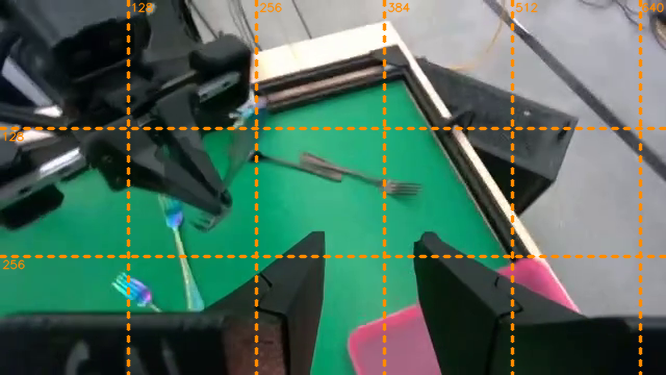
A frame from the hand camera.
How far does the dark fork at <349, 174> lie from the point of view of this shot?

54.9 cm

